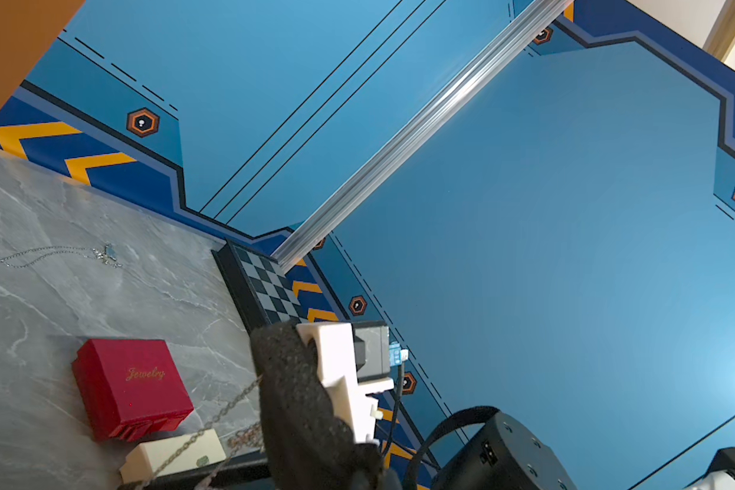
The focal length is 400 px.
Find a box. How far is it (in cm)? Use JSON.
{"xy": [134, 394], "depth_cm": 36.8}
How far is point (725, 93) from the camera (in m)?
0.678
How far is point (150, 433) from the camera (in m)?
0.378
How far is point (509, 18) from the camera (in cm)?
83.4
